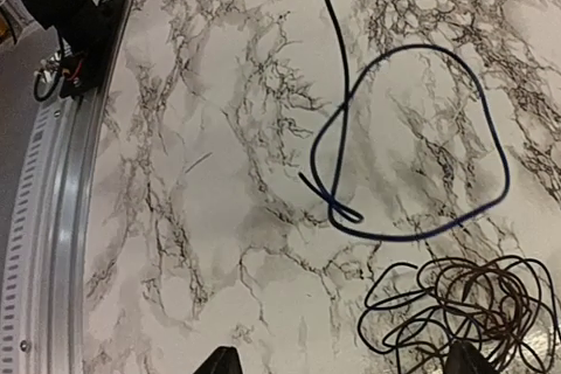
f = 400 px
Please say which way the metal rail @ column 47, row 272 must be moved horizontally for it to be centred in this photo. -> Right
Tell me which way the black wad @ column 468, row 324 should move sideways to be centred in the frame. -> Left
